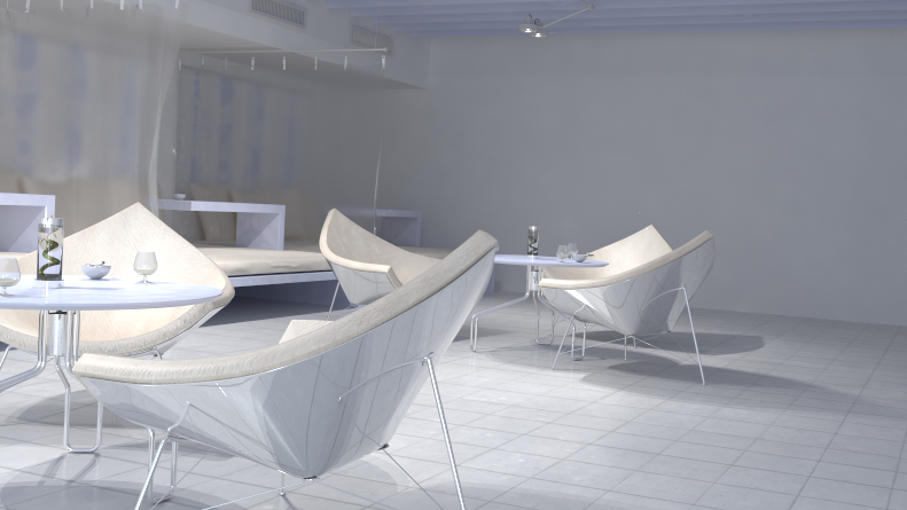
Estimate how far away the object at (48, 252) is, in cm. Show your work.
Edge pixels: (51, 216), (48, 281)
True size ≈ 17.3 cm
Apparent size = sqrt((51 - 48)^2 + (281 - 216)^2) = 65 px
Focal length ≈ 1020 px
Depth = focal length * true size / apparent size = 1020 * 17.3 / 65 = 271.5 cm
